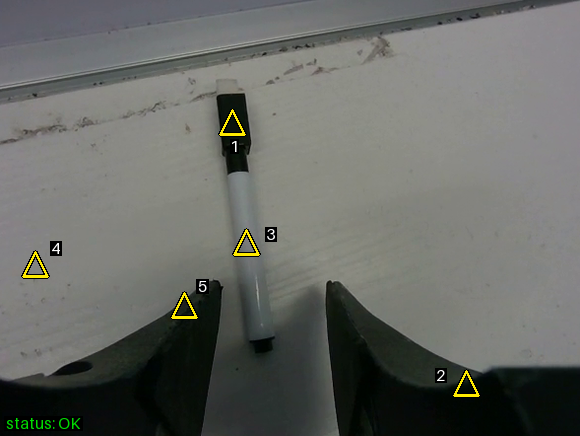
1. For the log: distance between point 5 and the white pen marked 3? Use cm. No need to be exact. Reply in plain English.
The 3D distance between point 5 and the white pen marked 3 comes to 4 centimetres.
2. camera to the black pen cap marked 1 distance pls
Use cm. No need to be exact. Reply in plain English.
The distance between the lens and the black pen cap marked 1 is 16 centimetres.
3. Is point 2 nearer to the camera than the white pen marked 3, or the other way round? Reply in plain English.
Of the white pen marked 3 and point 2, the one in front from the camera's view is point 2.
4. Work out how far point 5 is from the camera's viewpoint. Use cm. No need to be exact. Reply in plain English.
The distance between the lens and point 5 is 12 centimetres.
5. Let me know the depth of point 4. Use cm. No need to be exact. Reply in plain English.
The camera is separated from point 4 by 14 centimetres.
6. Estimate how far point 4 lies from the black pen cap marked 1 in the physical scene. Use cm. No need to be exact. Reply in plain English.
Taking depth into account, the black pen cap marked 1 and point 4 are 9 centimetres apart.
